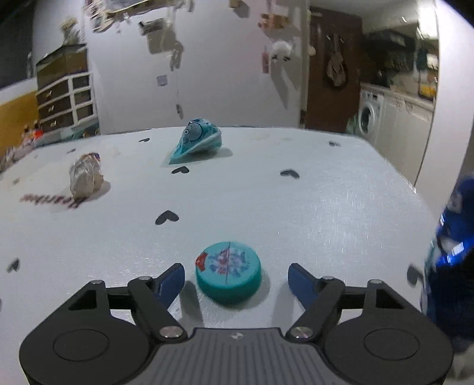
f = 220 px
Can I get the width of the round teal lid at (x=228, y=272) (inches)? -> 1.9 in
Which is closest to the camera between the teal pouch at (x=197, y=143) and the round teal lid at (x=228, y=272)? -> The round teal lid is nearer.
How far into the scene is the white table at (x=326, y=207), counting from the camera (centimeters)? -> Estimated at 23.7 cm.
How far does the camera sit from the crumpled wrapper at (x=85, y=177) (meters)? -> Approximately 0.258 m.
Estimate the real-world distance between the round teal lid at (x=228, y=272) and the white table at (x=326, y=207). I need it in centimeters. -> Close to 14.6 cm.
